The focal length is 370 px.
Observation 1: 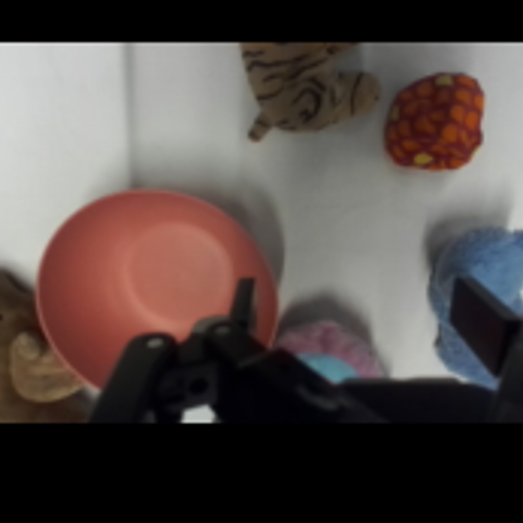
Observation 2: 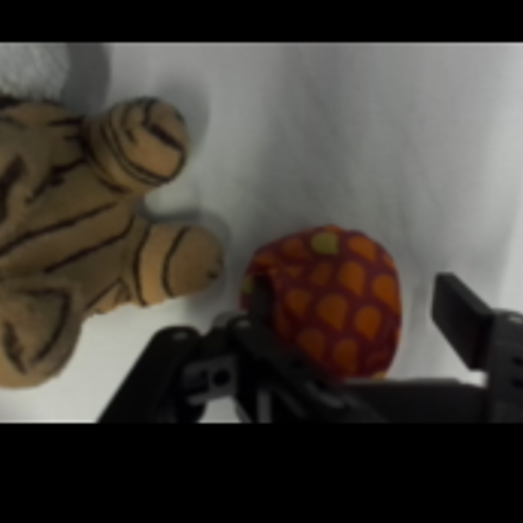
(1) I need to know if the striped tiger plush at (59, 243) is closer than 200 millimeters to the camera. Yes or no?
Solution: yes
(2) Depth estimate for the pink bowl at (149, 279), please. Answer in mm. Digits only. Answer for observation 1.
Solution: 329
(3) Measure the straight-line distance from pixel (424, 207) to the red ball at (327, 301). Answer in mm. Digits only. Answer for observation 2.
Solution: 75
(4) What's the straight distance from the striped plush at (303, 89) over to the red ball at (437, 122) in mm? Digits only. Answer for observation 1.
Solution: 92
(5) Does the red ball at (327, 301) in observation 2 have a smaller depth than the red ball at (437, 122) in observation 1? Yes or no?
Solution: yes
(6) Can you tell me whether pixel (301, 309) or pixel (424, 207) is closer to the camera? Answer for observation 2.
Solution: pixel (301, 309)
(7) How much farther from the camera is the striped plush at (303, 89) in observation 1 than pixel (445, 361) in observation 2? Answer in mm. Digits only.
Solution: 33
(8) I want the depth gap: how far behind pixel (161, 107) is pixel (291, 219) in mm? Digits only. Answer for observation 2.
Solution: 46
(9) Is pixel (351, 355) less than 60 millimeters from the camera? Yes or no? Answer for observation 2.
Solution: no
